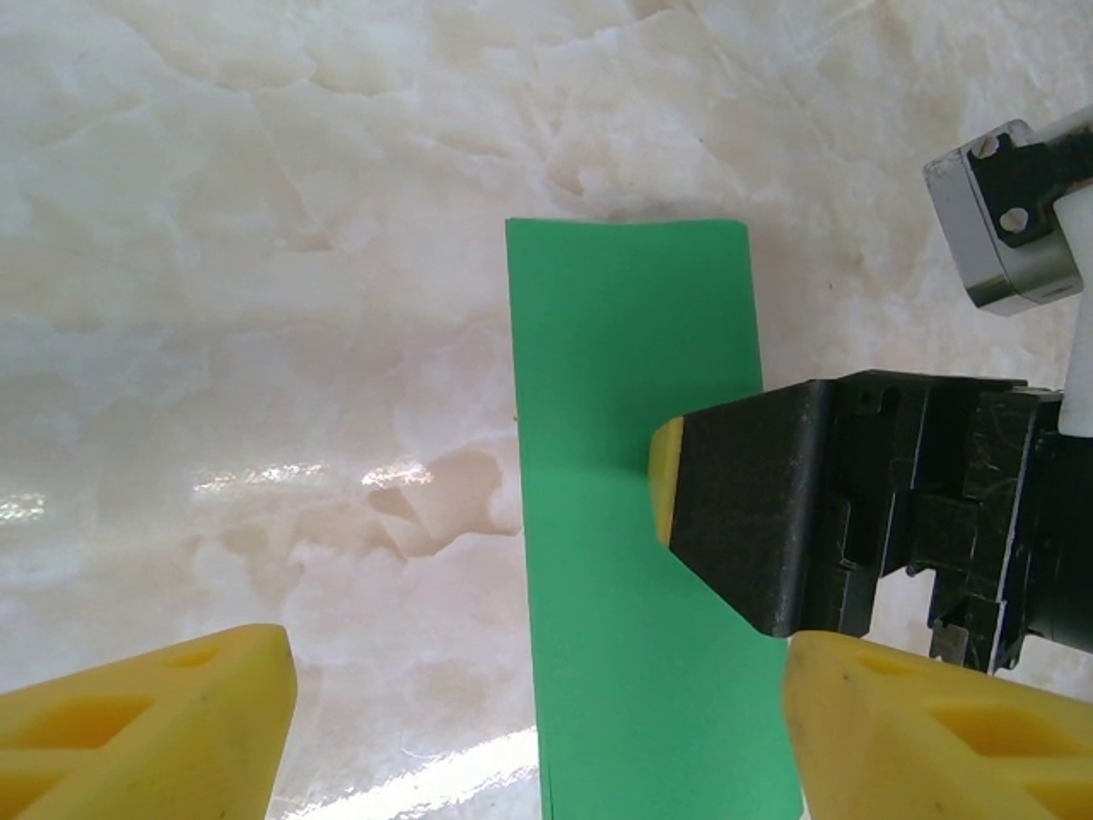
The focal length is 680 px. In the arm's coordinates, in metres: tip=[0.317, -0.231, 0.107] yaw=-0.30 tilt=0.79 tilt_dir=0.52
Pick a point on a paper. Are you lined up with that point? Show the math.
Paper: at (617, 376)
Spot straight below the gripper: (330, 576)
Error right in the picture ≈ 0.091 m
Error up in the picture ≈ 0.058 m
Picture right, in the arm's axes = (cos(yaw), sin(yaw)) = (cos(-0.30), sin(-0.30)) = (0.955, -0.296)
Picture up, in the arm's axes = (-sin(yaw), cos(yaw)) = (0.296, 0.955)
Move = error right * picture right + error up * picture up = 0.091 * (0.955, -0.296) + 0.058 * (0.296, 0.955) = (0.104, 0.028) m
New position = tip + move = (0.317, -0.231) + (0.104, 0.028) = (0.421, -0.203) m
Length of the move = sqrt(0.104^2 + 0.028^2) = 0.108 m
Lined up (within 0.02 m)? 0.108 >= 0.02, so no
